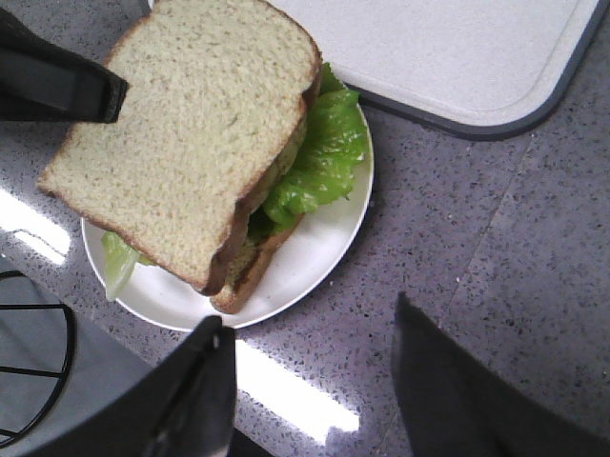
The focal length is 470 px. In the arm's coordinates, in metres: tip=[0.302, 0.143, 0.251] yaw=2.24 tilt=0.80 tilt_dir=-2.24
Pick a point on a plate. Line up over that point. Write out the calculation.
Plate: at (155, 295)
Where the gripper would land: (376, 386)
Offset right in the picture ≈ -0.125 m
Offset up in the picture ≈ 0.054 m
Picture right, in the arm's axes = (cos(yaw), sin(yaw)) = (cos(2.24), sin(2.24)) = (-0.620, 0.784)
Picture up, in the arm's axes = (-sin(yaw), cos(yaw)) = (-0.784, -0.620)
Move = offset right × picture right + offset up × picture up = -0.125 × (-0.620, 0.784) + 0.054 × (-0.784, -0.620) = (0.035, -0.131) m
Target = tip + move = (0.302, 0.143) + (0.035, -0.131) = (0.337, 0.012) m
Distance to move = √(0.035² + (-0.131)²) = 0.136 m
Lined up before moving (within 0.02 m)? 0.136 ≥ 0.02, so no
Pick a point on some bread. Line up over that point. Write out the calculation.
Bread: at (221, 73)
Where the gripper would land: (376, 386)
Offset right in the picture ≈ -0.058 m
Offset up in the picture ≈ 0.146 m
Picture right, in the arm's axes = (cos(yaw), sin(yaw)) = (cos(2.24), sin(2.24)) = (-0.620, 0.784)
Picture up, in the arm's axes = (-sin(yaw), cos(yaw)) = (-0.784, -0.620)
Move = offset right × picture right + offset up × picture up = -0.058 × (-0.620, 0.784) + 0.146 × (-0.784, -0.620) = (-0.079, -0.136) m
Target = tip + move = (0.302, 0.143) + (-0.079, -0.136) = (0.223, 0.007) m
Distance to move = √((-0.079)² + (-0.136)²) = 0.157 m
Lined up before moving (within 0.02 m)? 0.157 ≥ 0.02, so no
